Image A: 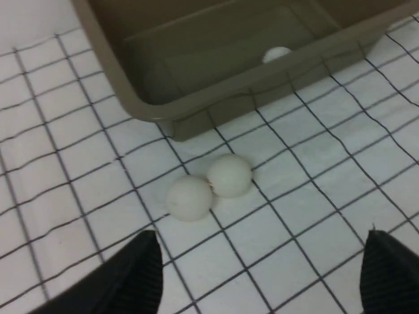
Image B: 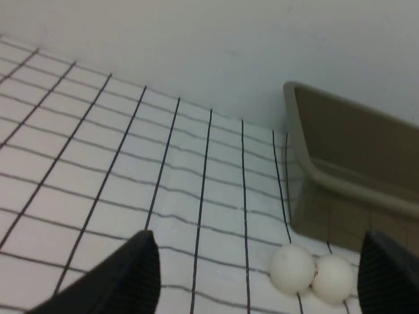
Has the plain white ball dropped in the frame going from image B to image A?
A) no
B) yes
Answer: A
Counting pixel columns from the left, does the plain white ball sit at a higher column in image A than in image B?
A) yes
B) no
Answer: B
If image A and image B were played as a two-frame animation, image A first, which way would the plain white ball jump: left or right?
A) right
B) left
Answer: A
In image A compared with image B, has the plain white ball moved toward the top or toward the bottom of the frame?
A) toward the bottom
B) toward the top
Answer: B
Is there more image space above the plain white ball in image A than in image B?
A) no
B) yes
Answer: A
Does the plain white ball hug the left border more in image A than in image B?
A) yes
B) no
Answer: A
